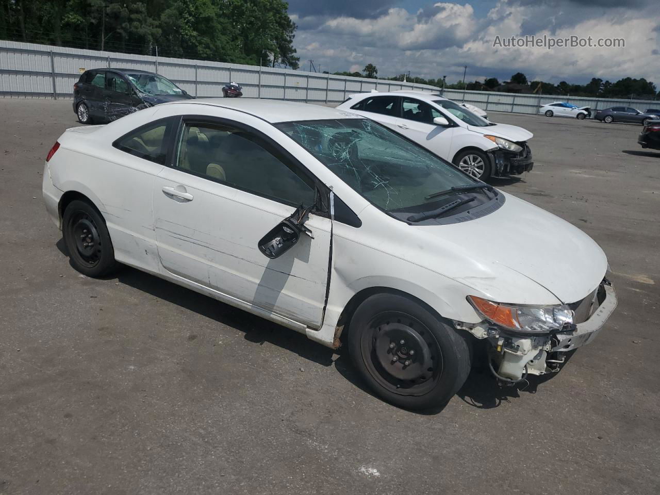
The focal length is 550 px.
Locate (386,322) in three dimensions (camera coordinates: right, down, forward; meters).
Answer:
(0.33, 0.44, 3.21)

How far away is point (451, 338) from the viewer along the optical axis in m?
3.00

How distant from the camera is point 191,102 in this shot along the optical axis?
4.17m

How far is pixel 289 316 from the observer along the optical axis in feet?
11.8

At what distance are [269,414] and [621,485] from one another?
186 centimetres

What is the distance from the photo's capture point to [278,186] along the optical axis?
357cm

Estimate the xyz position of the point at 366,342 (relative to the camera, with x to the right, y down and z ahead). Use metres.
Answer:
(0.22, 0.57, 3.30)

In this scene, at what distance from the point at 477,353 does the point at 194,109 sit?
262 cm

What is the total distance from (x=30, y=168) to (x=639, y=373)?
9.04 m

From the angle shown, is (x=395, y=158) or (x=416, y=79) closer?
(x=395, y=158)

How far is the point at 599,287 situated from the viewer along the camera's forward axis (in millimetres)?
3693

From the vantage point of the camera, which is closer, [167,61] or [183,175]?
[183,175]

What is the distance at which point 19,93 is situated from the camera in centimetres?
2345

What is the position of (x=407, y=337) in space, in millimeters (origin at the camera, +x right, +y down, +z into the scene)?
(444, 517, 3139)

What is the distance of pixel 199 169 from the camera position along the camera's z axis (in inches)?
155

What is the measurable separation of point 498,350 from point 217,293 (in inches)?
77.5

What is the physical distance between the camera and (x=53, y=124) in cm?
1503

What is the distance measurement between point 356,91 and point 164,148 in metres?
36.5

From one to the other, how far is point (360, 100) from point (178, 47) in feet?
161

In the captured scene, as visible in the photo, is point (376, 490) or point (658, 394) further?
point (658, 394)

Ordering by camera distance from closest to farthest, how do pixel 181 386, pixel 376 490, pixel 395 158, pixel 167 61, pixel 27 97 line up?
pixel 376 490 < pixel 181 386 < pixel 395 158 < pixel 27 97 < pixel 167 61

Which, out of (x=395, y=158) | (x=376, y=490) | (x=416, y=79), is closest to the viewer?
(x=376, y=490)

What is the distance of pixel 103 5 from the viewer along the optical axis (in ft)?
143
